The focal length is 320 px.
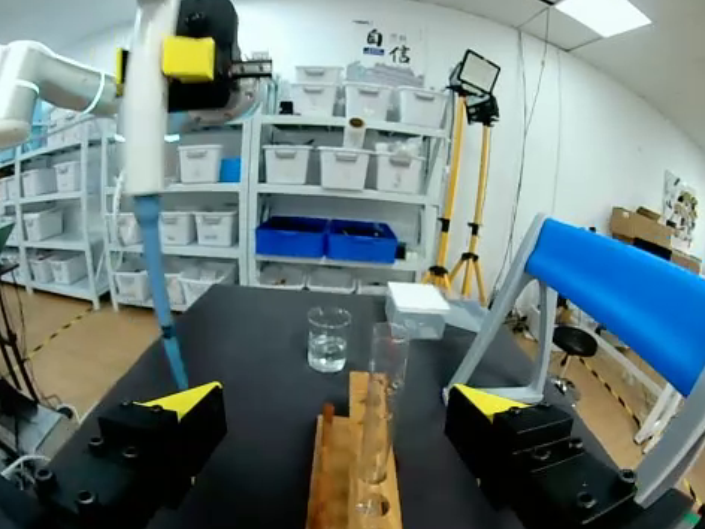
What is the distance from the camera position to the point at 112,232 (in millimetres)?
1812

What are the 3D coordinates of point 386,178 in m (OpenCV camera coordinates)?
(0.199, -0.505, 1.803)

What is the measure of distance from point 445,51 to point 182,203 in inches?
96.34

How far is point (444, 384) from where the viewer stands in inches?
17.44

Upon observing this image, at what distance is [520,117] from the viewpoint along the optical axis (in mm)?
2176

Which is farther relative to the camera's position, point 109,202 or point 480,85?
point 109,202

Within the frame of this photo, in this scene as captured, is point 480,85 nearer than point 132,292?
Yes

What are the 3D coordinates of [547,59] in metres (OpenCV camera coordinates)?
(1.810, -1.904, 2.021)

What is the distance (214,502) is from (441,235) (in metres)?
1.76

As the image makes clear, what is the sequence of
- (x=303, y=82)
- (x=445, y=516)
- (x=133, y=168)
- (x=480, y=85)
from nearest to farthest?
(x=133, y=168), (x=445, y=516), (x=480, y=85), (x=303, y=82)

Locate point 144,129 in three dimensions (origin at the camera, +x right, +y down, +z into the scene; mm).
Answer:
(-104, -70, 124)

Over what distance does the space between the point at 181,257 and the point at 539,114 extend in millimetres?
3217

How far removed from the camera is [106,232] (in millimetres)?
1791

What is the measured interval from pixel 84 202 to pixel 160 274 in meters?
2.48

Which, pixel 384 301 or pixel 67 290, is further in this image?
pixel 67 290

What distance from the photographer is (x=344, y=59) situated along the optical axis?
2.04 metres

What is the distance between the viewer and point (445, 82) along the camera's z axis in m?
2.11

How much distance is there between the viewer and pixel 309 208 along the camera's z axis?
2385 mm

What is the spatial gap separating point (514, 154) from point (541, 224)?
7.896ft

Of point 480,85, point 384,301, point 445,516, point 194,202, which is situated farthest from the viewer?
point 194,202

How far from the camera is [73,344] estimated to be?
4.723 feet

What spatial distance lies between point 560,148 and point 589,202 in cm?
61.8

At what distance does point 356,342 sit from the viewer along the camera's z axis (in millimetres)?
551
